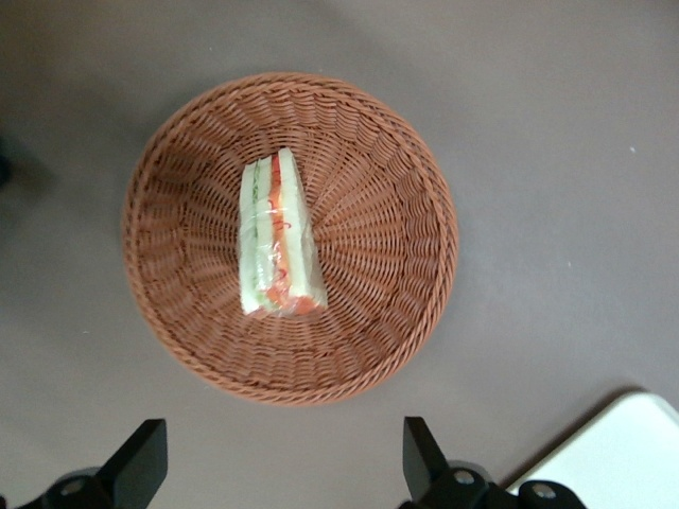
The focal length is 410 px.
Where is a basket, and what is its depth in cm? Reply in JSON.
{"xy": [393, 350], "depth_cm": 37.6}
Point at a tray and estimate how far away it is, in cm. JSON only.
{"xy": [615, 451], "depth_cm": 44.4}
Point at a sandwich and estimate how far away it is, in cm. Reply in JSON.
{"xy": [277, 235], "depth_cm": 30.8}
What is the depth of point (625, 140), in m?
0.38
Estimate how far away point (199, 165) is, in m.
0.38
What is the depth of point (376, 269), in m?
0.40
